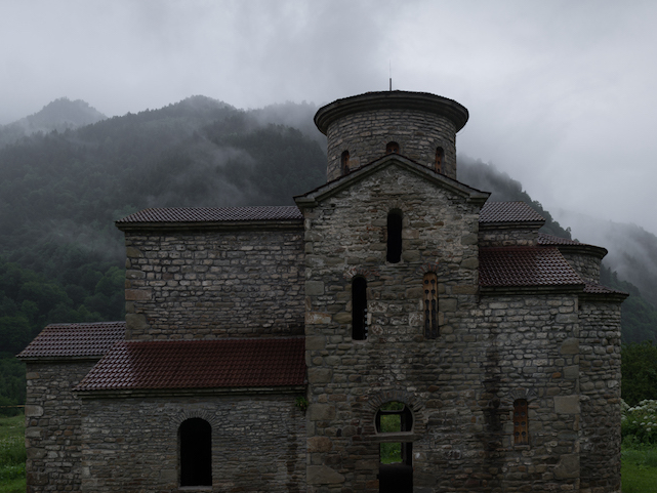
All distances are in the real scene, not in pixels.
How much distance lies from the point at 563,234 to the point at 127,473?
214 ft

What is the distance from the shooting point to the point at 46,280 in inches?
2571

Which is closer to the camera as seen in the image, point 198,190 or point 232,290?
point 232,290

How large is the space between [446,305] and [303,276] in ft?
13.0

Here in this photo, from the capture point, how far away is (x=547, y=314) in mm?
13476

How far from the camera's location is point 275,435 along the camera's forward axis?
13405 mm

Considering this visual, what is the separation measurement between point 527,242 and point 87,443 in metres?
11.9

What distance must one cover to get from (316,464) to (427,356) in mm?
3567

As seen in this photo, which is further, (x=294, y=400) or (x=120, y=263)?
(x=120, y=263)

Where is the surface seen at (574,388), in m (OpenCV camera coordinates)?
(5.71, 3.30, 13.35)

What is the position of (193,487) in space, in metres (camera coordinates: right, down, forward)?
(-3.09, 5.52, 13.37)

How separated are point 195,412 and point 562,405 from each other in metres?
8.50

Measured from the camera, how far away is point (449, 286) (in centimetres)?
1361

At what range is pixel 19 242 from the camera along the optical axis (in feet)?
257

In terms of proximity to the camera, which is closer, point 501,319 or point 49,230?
point 501,319

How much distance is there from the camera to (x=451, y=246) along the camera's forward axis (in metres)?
13.8

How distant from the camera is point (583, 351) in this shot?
14.2 meters

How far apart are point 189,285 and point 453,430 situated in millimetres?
7618

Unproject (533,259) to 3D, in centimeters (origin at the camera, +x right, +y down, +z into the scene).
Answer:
(514, 33, 1439)

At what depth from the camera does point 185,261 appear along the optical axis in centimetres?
1544

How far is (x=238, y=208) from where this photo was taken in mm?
17154
